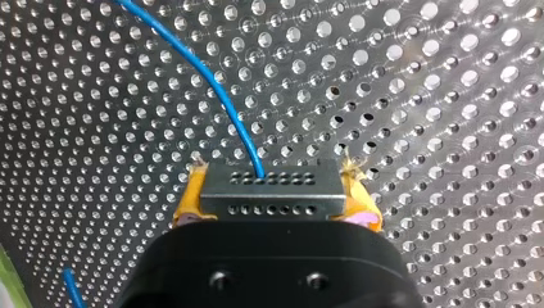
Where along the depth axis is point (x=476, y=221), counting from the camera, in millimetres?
257 mm

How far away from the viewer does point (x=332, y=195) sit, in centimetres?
10.9 cm

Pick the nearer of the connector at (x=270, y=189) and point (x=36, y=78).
The connector at (x=270, y=189)

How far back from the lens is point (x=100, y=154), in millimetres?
352 mm

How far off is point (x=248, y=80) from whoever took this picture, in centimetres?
26.9 cm

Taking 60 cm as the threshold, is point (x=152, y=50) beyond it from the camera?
Nope

